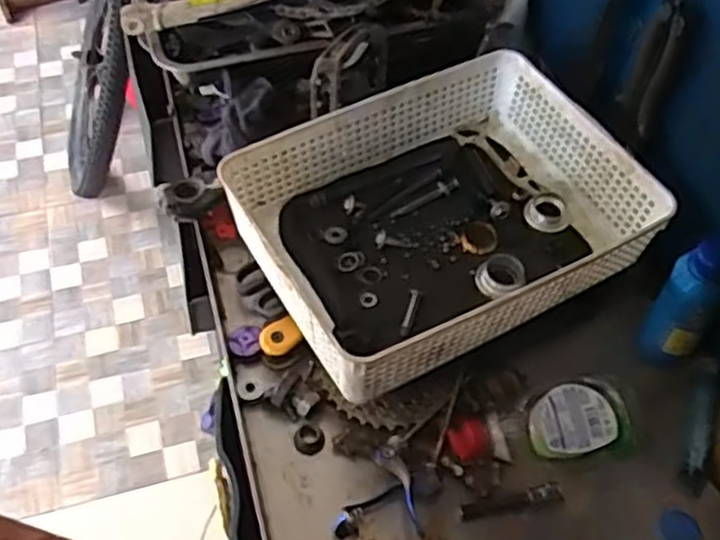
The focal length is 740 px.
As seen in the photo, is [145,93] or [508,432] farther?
[145,93]

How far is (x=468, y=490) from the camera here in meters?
0.594

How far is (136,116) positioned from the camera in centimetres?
204.3

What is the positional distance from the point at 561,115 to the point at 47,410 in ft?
4.151

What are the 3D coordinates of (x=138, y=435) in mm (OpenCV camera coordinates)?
(-451, 339, 1519)

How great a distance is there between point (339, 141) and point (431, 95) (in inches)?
4.06

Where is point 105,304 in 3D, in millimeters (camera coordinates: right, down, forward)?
(-584, 78, 1706)

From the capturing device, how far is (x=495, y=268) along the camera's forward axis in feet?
2.165

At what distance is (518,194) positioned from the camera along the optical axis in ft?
2.369

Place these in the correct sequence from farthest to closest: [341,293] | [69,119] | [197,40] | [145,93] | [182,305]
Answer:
[69,119] > [182,305] > [145,93] > [197,40] > [341,293]

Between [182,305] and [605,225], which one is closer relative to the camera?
[605,225]

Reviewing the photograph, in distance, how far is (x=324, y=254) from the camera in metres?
0.686

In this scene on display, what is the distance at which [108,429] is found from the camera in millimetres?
1526

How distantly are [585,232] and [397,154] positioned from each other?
202mm

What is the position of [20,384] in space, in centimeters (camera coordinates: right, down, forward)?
(-72.4, 24.4, 158.5)

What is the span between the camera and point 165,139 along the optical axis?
3.406 ft

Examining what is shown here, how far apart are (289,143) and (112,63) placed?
1.129m

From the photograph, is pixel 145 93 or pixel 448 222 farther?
pixel 145 93

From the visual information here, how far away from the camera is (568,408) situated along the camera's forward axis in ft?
1.992

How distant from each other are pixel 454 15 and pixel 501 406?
432mm

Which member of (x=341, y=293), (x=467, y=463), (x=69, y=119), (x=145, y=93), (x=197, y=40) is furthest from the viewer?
(x=69, y=119)

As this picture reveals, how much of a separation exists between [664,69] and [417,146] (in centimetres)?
24.5

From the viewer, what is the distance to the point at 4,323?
1.673 meters
